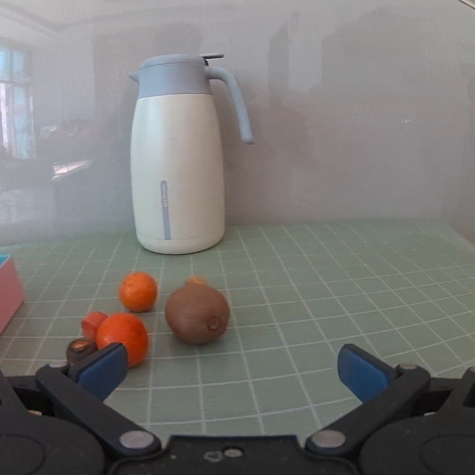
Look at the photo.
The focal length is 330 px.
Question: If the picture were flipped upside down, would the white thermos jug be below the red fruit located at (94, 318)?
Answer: Yes.

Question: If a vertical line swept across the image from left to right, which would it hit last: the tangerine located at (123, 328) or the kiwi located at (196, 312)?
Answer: The kiwi.

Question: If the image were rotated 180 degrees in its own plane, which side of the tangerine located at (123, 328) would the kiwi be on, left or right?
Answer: Left.

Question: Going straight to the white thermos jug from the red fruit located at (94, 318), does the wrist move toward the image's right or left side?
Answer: Right.

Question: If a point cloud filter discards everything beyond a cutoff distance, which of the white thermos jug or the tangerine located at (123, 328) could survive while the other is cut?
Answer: The tangerine.

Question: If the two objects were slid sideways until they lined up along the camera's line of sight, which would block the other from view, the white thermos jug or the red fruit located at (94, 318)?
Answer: The red fruit.

